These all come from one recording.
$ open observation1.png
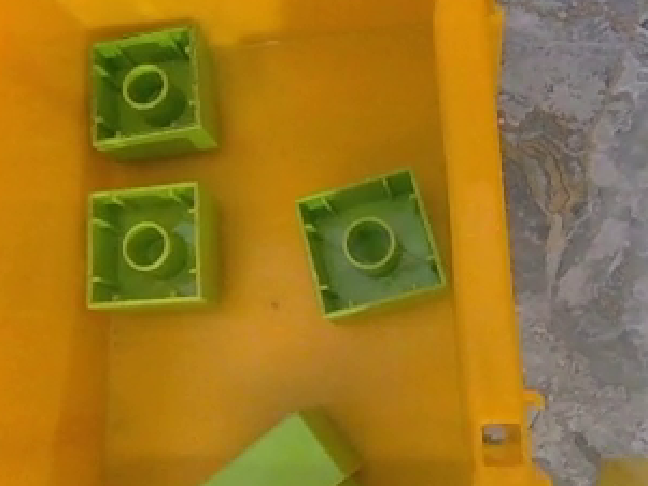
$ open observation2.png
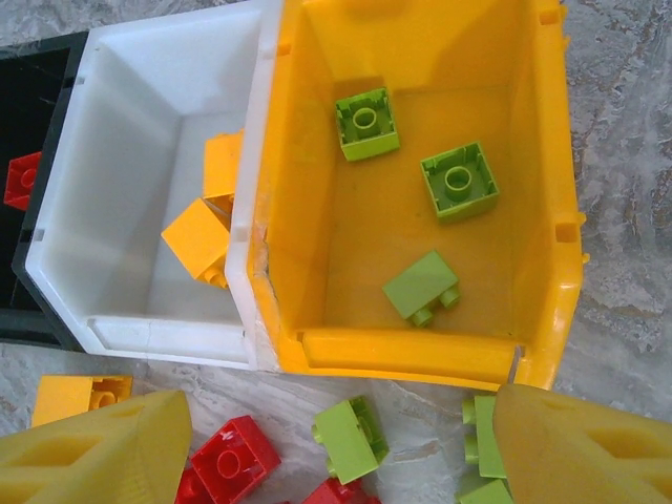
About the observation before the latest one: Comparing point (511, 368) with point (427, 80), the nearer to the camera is point (511, 368).
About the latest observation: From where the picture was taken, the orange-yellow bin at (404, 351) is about 176 millimetres away.
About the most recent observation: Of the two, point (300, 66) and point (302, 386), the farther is point (302, 386).
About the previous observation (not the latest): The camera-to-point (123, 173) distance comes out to 245 millimetres.
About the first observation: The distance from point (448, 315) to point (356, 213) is 37 millimetres.
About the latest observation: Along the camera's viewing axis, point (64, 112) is 220 millimetres out.
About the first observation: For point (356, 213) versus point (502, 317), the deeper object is point (356, 213).
